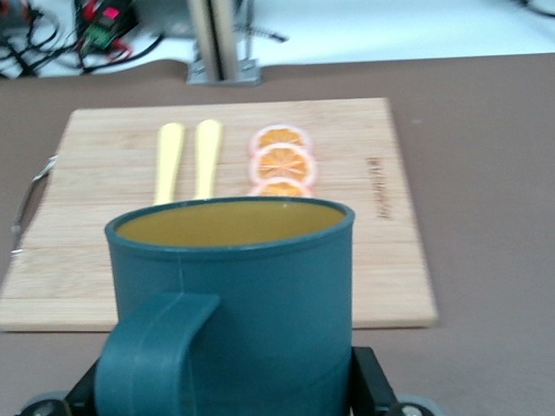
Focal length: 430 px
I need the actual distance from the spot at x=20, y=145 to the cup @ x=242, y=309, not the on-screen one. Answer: 44.2 cm
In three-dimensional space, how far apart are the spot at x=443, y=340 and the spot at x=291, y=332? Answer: 23.7 cm
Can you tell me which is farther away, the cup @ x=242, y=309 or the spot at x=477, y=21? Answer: the spot at x=477, y=21
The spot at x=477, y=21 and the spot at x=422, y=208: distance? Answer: 33.7 cm
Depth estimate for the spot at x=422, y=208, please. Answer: 37.7 cm
